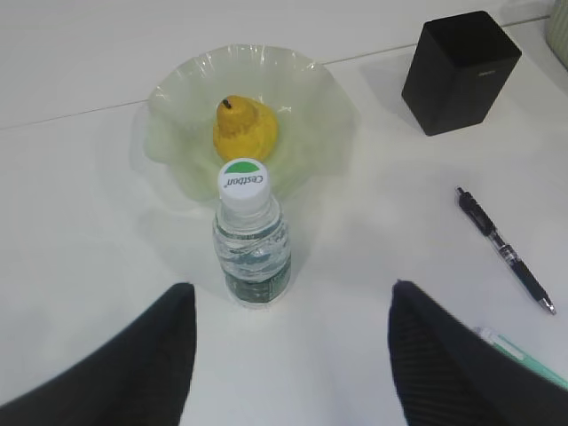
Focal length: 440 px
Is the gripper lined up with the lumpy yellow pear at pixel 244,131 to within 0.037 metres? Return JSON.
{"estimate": false}
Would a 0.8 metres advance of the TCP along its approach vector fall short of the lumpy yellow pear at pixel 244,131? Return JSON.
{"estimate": false}
